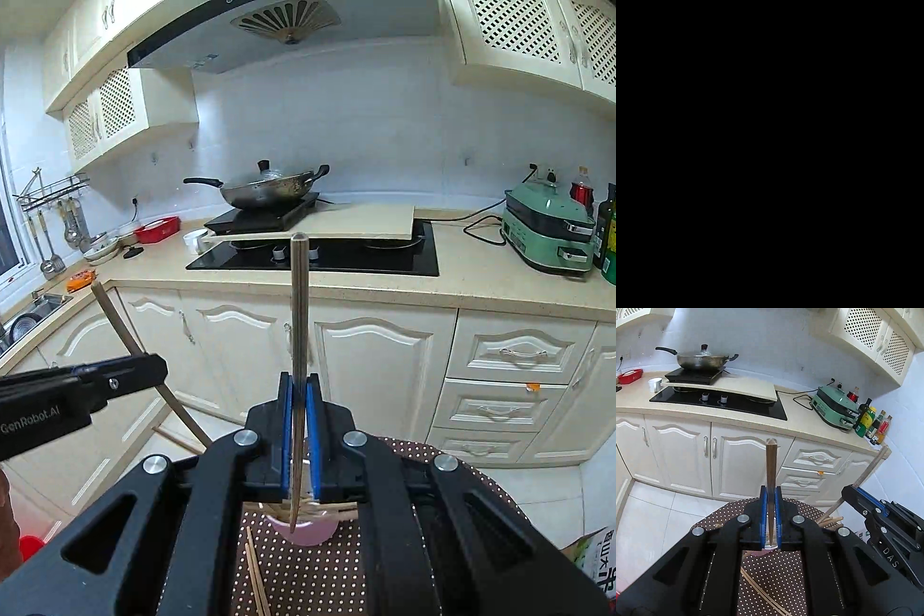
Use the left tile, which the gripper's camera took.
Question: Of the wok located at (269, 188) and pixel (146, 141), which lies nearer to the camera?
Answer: wok located at (269, 188)

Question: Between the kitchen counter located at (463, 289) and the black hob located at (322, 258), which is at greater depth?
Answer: black hob

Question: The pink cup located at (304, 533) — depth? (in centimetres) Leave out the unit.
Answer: 23.2

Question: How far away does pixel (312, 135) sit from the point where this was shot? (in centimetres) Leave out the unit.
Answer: 98.3

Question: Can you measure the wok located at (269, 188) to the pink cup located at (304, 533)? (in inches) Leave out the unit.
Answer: 31.5

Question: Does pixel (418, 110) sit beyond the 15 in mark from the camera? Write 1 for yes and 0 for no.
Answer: 1

